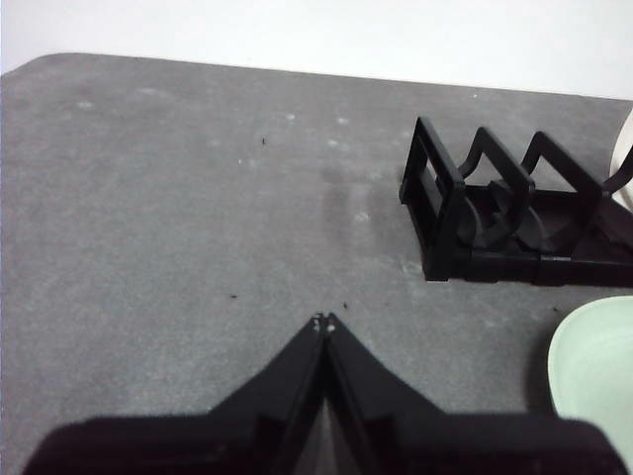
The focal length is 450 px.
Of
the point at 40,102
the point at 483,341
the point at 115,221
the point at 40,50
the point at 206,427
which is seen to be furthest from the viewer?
the point at 40,50

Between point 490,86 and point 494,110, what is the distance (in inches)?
4.92

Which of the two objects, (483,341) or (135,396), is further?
(483,341)

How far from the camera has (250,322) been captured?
10.88 inches

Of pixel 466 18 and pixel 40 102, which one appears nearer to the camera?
pixel 40 102

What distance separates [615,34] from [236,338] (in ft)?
2.54

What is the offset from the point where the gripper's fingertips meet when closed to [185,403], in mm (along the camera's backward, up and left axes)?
(-96, -57, 70)

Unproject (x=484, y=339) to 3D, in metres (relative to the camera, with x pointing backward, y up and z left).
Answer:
(-0.283, -0.064, -0.101)

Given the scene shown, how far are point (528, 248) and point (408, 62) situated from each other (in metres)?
0.48

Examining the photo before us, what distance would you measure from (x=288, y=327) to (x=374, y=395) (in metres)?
0.20

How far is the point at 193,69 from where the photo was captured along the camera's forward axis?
668mm

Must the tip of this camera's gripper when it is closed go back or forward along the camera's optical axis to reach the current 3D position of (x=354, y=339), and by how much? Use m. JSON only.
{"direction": "back", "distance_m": 0.021}

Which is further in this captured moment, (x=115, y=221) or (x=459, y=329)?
(x=115, y=221)

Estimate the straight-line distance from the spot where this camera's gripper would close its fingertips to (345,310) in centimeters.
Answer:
16.1

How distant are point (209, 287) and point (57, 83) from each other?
44.4cm

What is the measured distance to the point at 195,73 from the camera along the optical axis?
2.150 feet

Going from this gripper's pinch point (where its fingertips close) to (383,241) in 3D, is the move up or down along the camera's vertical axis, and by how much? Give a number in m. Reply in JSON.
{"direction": "up", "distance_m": 0.024}

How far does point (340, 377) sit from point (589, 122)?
0.69 metres

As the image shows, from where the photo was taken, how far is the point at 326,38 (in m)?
0.69

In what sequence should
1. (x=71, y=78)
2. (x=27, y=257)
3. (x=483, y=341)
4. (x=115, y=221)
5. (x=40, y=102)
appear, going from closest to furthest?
(x=483, y=341), (x=27, y=257), (x=115, y=221), (x=40, y=102), (x=71, y=78)

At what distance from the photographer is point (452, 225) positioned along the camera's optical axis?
299 mm

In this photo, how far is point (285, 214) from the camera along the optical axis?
0.38 meters

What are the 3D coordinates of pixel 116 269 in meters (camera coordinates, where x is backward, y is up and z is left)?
(-0.302, -0.021, 0.139)

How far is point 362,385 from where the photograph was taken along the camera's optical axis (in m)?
0.09

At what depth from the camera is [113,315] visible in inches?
10.66

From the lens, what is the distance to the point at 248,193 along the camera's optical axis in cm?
39.8

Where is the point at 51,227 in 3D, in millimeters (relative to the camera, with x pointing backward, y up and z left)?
(-333, 8, 200)
